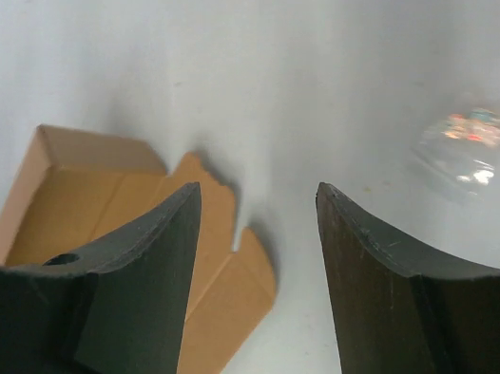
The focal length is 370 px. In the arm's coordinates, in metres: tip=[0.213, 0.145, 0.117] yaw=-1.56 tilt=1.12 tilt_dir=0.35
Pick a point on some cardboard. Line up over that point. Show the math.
Cardboard: pixel (84, 183)
Going straight down, the gripper lands at: (356, 188)
Offset right in the picture ≈ -0.177 m
Offset up in the picture ≈ 0.005 m
Picture right, in the arm's axes = (cos(yaw), sin(yaw)) = (cos(-1.56), sin(-1.56)) = (0.011, -1.000)
Picture up, in the arm's axes = (-sin(yaw), cos(yaw)) = (1.000, 0.011)
Move = offset right × picture right + offset up × picture up = -0.177 × (0.011, -1.000) + 0.005 × (1.000, 0.011) = (0.003, 0.177) m
New position = tip + move = (0.213, 0.145) + (0.003, 0.177) = (0.216, 0.322) m
Length of the move = √(0.003² + 0.177²) = 0.177 m
Lined up before moving (within 0.02 m)? 0.177 ≥ 0.02, so no
